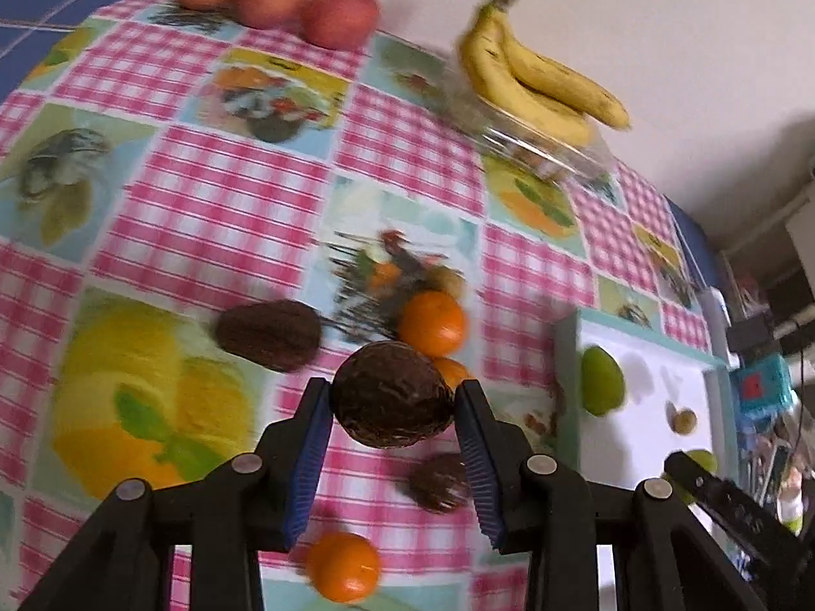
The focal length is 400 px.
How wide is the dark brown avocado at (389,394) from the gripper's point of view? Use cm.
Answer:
About 3.3 cm.
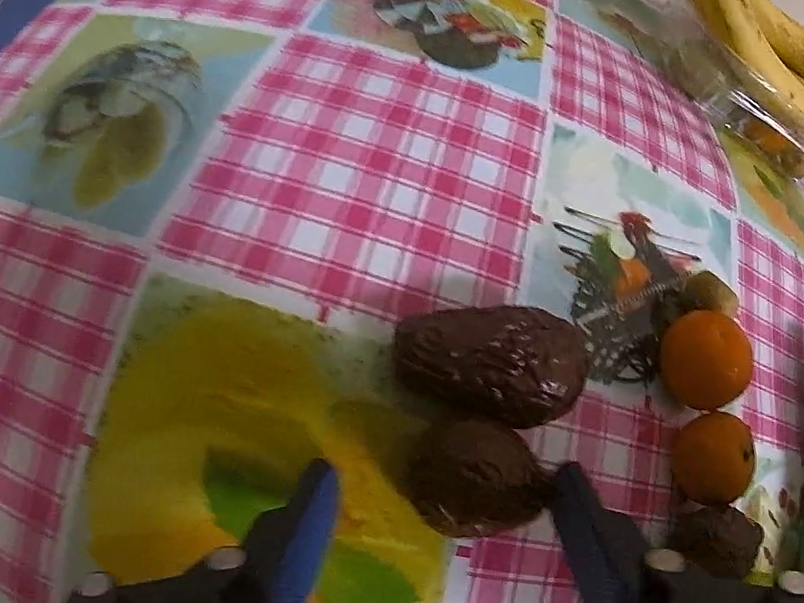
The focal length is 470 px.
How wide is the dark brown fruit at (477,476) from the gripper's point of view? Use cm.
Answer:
About 3.5 cm.
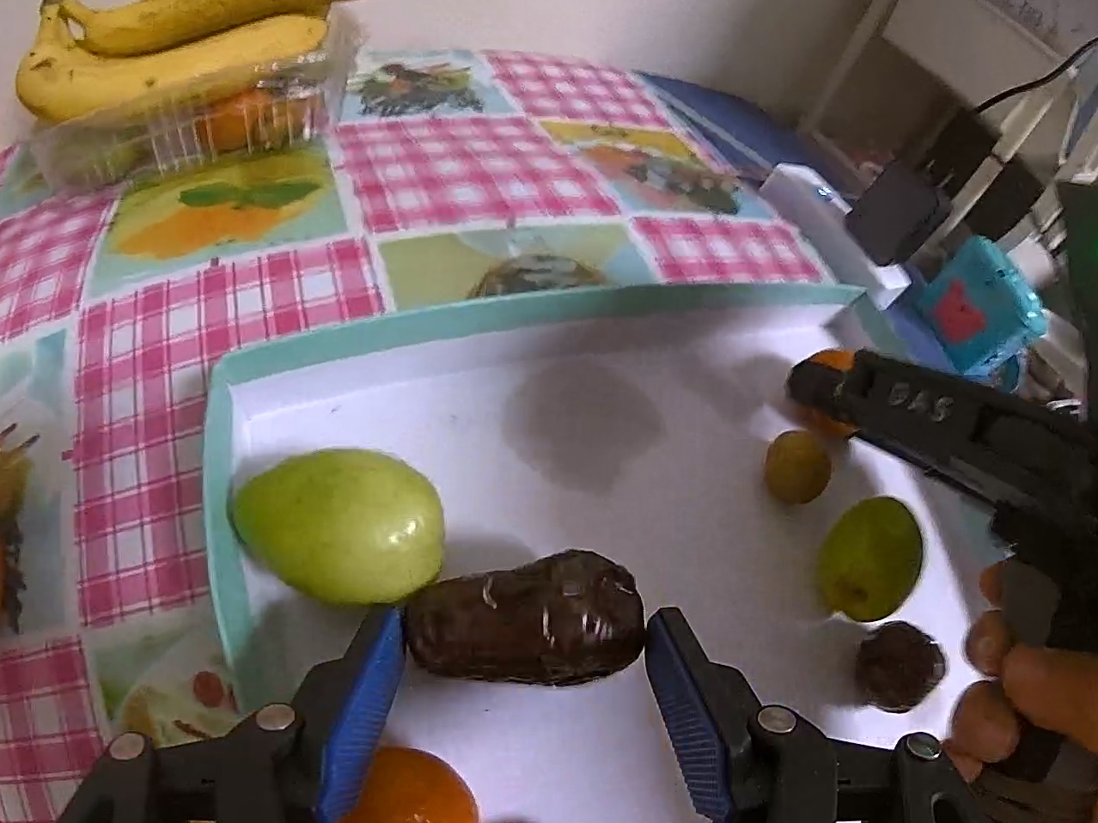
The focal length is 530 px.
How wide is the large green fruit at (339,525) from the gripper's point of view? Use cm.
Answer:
About 3.7 cm.
